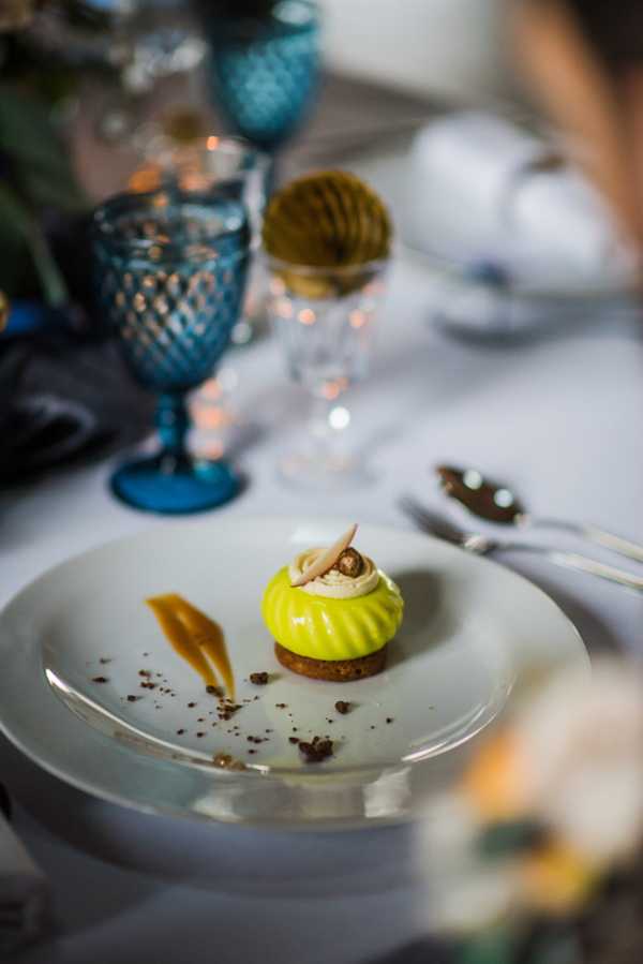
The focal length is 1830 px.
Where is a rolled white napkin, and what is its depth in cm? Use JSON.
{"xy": [509, 204], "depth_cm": 121.7}
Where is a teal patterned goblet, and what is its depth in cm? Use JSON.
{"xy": [173, 325], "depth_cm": 92.1}
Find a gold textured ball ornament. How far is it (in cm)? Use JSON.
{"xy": [326, 233], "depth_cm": 93.0}
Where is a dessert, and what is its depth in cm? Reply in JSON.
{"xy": [332, 612], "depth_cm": 80.0}
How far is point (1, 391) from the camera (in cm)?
96.8
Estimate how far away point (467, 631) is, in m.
0.837
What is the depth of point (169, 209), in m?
0.943
